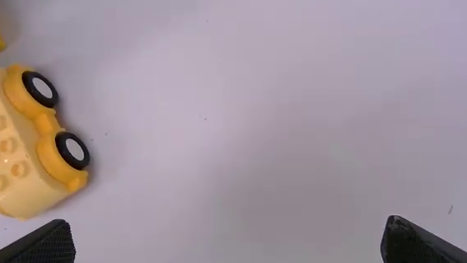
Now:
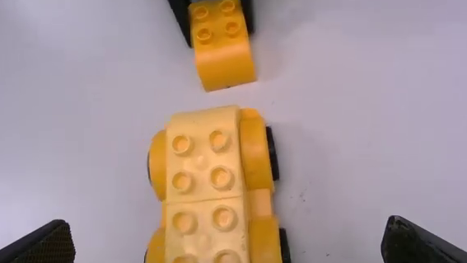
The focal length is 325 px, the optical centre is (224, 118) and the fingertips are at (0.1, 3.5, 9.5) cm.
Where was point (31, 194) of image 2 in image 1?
out of view
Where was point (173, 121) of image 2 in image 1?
out of view
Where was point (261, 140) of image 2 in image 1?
[20, 88]
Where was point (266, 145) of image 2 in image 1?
[25, 89]
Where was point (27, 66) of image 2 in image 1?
out of view
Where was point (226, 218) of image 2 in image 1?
[9, 144]
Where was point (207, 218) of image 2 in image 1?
out of view
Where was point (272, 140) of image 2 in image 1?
[41, 79]
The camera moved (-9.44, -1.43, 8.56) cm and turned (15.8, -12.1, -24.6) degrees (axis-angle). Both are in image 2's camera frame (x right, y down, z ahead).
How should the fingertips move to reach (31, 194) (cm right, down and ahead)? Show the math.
Same point in image 1: out of view, so can't triangulate
Depth by eye ≈ 19.2 cm
Right of the camera = (x − centre x) × depth ÷ focal length = (31 − 224) × 19.2 ÷ 325 = -11.4 cm
Down from the camera = (y − centre y) × depth ÷ focal length = (194 − 118) × 19.2 ÷ 325 = 4.5 cm
Offset = (right, down, depth) − fingertips = (-11.4, 4.5, 19.2) − (0.1, 3.5, 9.5) = (-11.5, 1.0, 9.7) cm
If I closed now, would that point be between the fingertips? no
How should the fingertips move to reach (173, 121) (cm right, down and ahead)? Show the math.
Same point in image 1: out of view, so can't triangulate
Depth by eye ≈ 14.9 cm
Right of the camera = (x − centre x) × depth ÷ focal length = (173 − 224) × 14.9 ÷ 325 = -2.3 cm
Down from the camera = (y − centre y) × depth ÷ focal length = (121 − 118) × 14.9 ÷ 325 = 0.1 cm
Offset = (right, down, depth) − fingertips = (-2.3, 0.1, 14.9) − (0.1, 3.5, 9.5) = (-2.4, -3.4, 5.4) cm
If I closed now, would that point be between the fingertips? no
